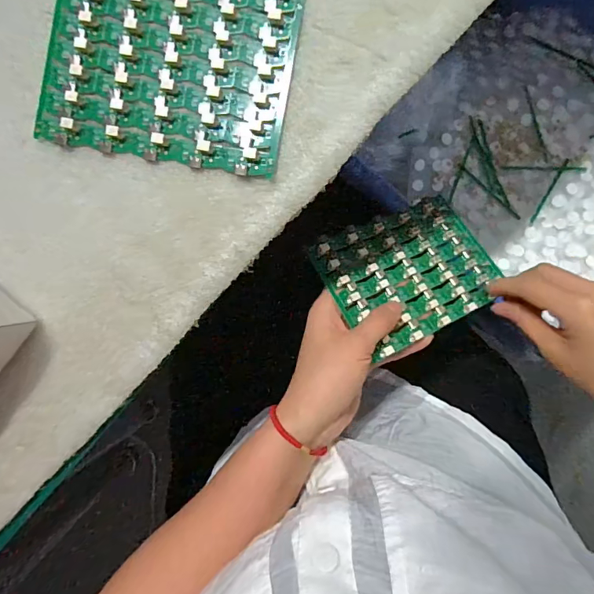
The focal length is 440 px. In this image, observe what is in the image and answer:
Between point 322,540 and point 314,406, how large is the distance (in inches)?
3.21

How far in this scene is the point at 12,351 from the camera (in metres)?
0.296

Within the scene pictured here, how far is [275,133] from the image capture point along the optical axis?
0.883 feet

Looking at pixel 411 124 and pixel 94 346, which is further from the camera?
pixel 411 124

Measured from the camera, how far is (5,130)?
296 mm

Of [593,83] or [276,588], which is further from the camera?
[593,83]

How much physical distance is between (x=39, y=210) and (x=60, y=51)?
0.341ft

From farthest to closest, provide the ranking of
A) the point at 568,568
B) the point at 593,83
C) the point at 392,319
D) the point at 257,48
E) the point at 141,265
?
the point at 593,83 > the point at 392,319 > the point at 141,265 > the point at 257,48 > the point at 568,568

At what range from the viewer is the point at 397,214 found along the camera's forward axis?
1.345ft

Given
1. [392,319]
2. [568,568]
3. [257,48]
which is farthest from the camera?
[392,319]

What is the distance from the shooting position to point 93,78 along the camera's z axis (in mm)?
281

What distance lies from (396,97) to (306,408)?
21.3cm

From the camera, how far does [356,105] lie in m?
0.263

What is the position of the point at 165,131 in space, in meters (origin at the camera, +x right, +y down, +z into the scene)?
(-0.083, -0.106, 0.278)

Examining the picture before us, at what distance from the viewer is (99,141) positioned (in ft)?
0.935

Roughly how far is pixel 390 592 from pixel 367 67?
290mm

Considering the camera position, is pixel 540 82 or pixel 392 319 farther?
pixel 540 82

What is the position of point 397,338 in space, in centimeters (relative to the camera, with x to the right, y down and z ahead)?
(8.1, 3.3, 35.5)

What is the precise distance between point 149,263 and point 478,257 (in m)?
0.287

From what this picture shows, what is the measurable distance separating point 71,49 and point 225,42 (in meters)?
0.100

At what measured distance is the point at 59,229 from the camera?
0.988ft

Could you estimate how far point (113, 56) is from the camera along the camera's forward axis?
0.278 meters

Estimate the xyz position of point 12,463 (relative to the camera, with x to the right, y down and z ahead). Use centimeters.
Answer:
(-18.9, 11.0, 31.1)
